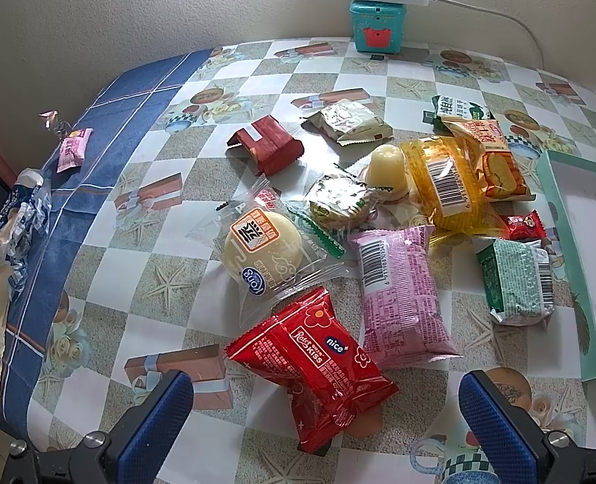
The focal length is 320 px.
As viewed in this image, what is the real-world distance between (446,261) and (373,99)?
0.228m

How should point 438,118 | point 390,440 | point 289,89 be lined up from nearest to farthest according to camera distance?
point 390,440 < point 438,118 < point 289,89

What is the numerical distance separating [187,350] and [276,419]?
0.088m

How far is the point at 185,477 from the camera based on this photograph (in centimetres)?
16.7

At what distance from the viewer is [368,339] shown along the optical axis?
185mm

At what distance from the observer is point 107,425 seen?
196 mm

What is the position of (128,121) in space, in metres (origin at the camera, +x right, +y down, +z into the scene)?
(-0.275, -0.202, 0.433)

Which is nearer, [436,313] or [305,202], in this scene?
[436,313]

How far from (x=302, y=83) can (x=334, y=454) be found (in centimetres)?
41.9

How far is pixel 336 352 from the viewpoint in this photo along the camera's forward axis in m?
0.166

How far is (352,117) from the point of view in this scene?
0.307 meters

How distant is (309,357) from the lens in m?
0.166

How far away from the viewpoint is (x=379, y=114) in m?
0.333

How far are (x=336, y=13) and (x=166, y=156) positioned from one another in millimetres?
374

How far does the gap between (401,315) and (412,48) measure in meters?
0.464

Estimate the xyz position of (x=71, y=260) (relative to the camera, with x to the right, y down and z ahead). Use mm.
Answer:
(-264, 12, 297)

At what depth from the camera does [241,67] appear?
454 millimetres

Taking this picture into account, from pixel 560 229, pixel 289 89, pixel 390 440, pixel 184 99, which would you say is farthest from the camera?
pixel 184 99

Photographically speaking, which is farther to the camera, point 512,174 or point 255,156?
point 255,156

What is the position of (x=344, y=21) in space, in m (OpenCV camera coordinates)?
(0.070, -0.389, 0.446)

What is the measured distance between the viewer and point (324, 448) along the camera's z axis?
170 mm

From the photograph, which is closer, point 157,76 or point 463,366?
point 463,366

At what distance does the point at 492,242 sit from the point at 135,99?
0.582m
